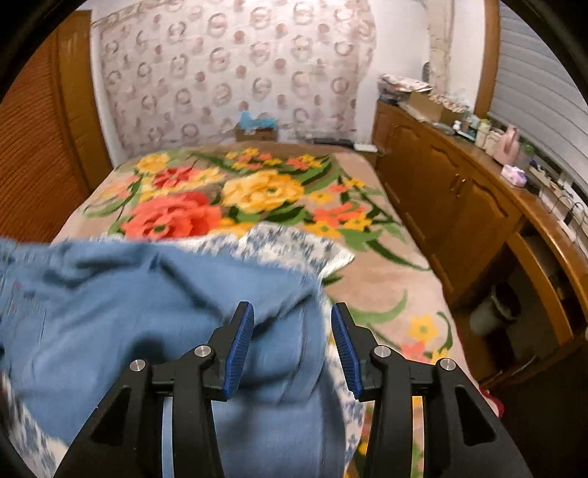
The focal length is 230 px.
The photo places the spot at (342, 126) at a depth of 1.651 m.
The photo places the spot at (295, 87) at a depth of 1.422 m.
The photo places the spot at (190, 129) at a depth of 1.552 m.
